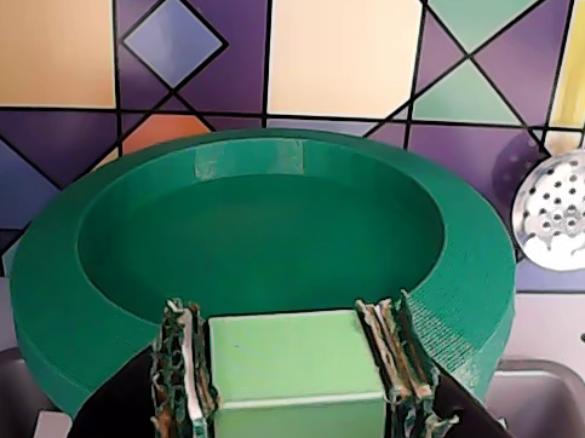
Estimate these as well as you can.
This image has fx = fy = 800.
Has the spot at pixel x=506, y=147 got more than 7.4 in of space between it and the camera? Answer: Yes.
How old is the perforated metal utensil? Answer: Can't tell from the photo.
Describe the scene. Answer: A gripper with frayed, layered pads holds a light green block in front of a large, round green object with a wide rim. Behind it is a wall with a colourful geometric tile pattern, and a perforated metal utensil is partly visible at the right. Parts of metal basins show at the lower corners.
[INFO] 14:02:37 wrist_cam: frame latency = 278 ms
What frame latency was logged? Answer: 278 ms
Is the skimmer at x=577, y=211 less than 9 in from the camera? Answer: No.
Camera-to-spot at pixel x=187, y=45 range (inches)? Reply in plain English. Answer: The camera sees the spot at pixel x=187, y=45 at a depth of 11.7 in.
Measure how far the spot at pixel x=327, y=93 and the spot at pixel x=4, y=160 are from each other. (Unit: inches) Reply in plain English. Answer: The distance from the spot at pixel x=327, y=93 to the spot at pixel x=4, y=160 is 5.3 in.
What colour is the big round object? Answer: The big round object is green.
